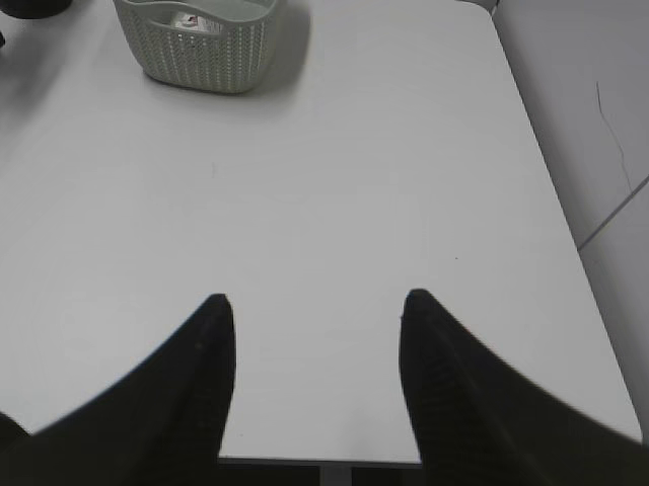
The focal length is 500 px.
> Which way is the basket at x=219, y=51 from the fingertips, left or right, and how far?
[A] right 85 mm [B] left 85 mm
B
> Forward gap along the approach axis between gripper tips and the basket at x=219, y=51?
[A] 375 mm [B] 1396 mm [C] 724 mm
A
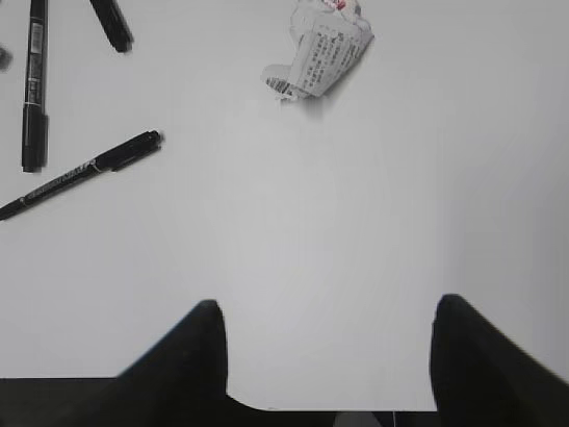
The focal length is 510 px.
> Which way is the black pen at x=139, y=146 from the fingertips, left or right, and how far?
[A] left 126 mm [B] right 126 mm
A
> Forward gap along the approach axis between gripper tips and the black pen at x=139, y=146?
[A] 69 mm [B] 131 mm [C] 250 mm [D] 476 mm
C
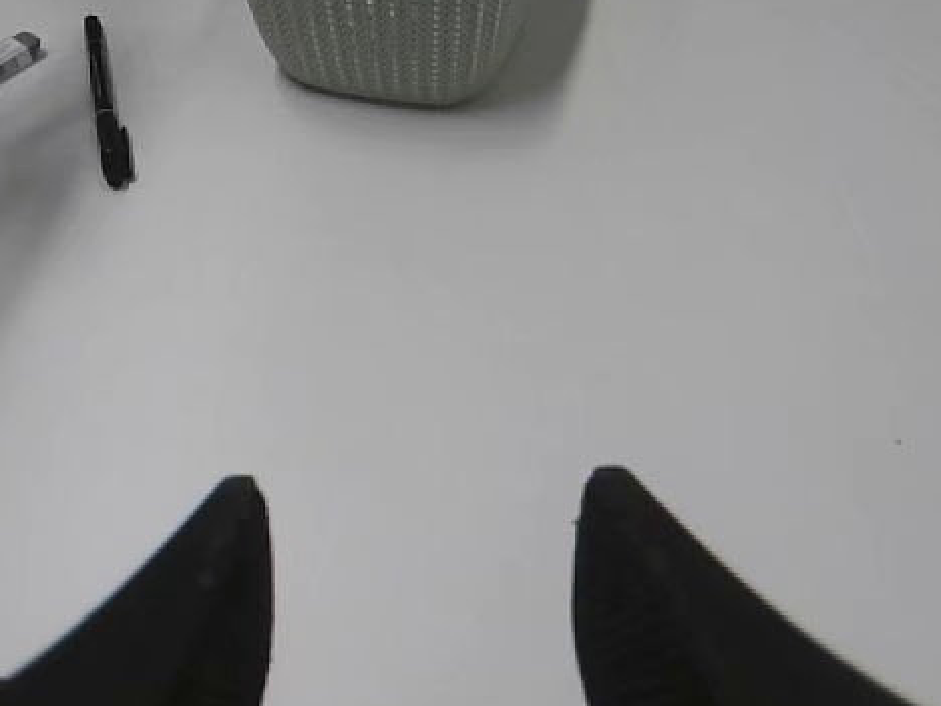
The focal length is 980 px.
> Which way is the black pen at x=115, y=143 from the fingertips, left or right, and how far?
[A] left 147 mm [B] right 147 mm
A
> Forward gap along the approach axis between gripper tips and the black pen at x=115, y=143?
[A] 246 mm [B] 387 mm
B
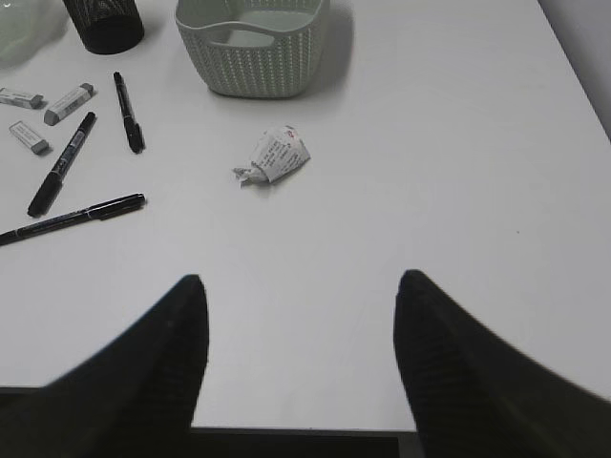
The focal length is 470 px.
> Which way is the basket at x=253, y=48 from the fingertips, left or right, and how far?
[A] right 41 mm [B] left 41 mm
B
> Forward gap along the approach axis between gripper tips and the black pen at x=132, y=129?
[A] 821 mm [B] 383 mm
B
